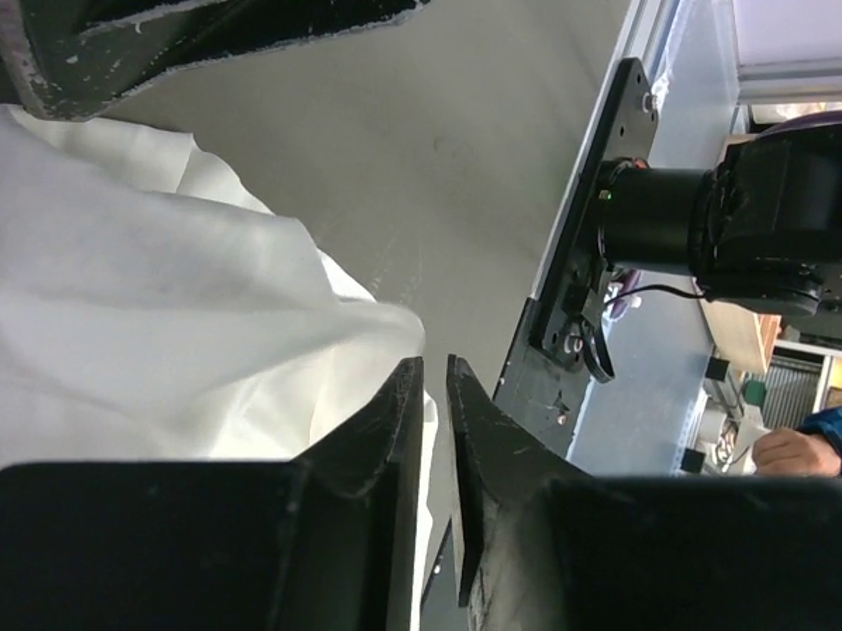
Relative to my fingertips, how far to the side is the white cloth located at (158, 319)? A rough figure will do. Left: 6 cm
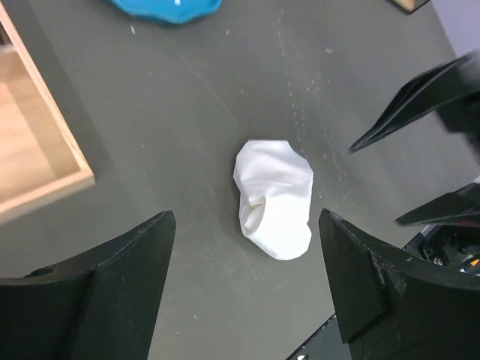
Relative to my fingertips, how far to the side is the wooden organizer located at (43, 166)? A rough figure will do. Left: 18 cm
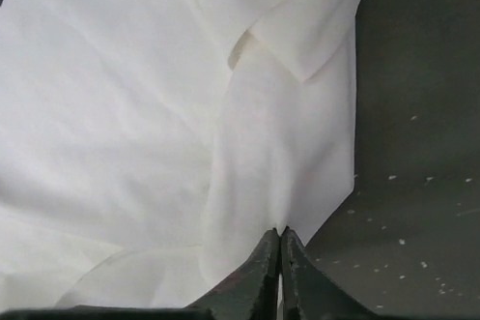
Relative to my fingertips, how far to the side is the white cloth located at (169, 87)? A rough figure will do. Left: 4 cm
